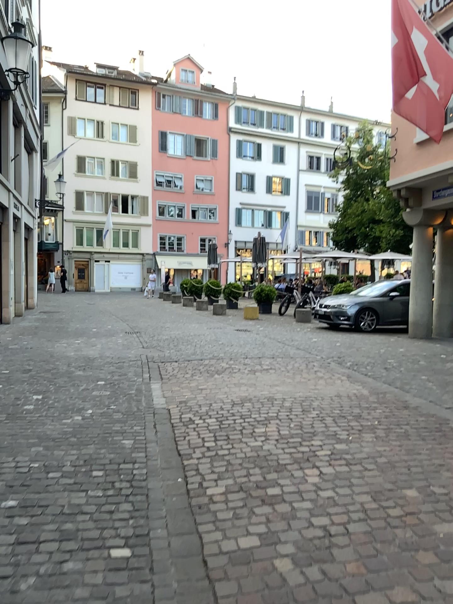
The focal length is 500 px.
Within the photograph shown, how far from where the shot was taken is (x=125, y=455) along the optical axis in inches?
147

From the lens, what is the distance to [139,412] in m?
4.83

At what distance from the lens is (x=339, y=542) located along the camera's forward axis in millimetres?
2469

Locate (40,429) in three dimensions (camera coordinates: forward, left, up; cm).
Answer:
(425, 157, -114)

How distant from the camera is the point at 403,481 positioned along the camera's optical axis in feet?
10.5

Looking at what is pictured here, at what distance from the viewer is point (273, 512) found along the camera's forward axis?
111 inches

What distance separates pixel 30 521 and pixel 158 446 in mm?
1355

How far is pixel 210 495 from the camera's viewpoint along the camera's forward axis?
305cm

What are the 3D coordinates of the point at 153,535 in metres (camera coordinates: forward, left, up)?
(2.59, 0.37, -1.24)

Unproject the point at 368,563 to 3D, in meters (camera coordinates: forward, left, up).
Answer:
(2.28, -0.65, -1.22)

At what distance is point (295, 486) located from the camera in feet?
10.3

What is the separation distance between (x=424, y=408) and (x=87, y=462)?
3.25m

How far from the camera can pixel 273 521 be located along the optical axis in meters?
2.70

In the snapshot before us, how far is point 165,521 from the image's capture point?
2.74 m
